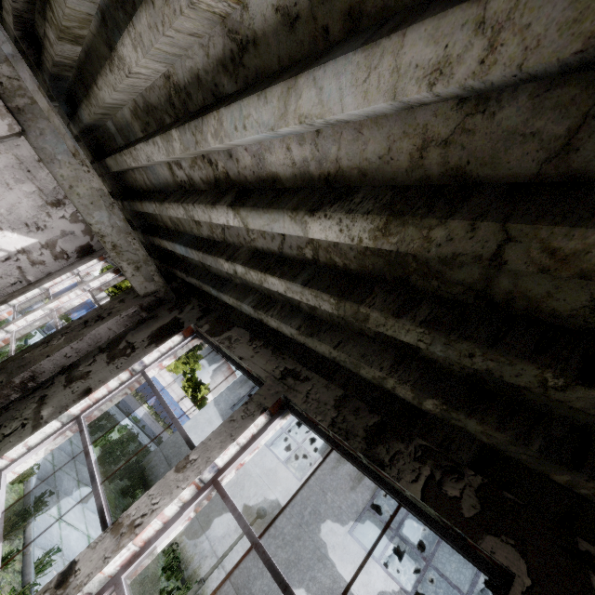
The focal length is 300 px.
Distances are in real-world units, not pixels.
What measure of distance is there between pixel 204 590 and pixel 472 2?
14208 mm

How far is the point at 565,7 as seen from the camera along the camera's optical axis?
0.57m

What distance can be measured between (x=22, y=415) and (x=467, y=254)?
476 centimetres

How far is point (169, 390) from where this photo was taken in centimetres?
4156

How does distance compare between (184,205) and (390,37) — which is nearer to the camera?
(390,37)

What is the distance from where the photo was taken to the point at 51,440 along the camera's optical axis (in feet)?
10.6

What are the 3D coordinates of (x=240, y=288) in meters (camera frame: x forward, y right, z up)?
(3.20, -0.61, 0.09)

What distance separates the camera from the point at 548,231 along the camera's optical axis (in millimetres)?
800

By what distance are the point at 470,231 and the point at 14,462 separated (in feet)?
14.7

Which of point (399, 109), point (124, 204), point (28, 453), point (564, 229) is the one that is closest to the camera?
point (564, 229)

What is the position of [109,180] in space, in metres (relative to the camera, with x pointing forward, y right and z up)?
(4.25, -2.69, 1.67)

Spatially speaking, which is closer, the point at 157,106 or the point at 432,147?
the point at 432,147

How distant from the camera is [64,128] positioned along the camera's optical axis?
3.41 meters

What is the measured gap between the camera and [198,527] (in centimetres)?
1141

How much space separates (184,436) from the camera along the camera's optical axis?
2.70m

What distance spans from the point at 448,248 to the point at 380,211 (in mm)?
297

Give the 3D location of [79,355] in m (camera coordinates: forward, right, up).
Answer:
(4.15, -3.04, -0.81)

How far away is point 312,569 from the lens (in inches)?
371

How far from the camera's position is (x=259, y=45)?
1.32 metres

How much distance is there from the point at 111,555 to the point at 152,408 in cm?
3398

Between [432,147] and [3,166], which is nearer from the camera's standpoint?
[432,147]

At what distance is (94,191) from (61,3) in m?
2.08

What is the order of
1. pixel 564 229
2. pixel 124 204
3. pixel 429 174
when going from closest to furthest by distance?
pixel 564 229 < pixel 429 174 < pixel 124 204
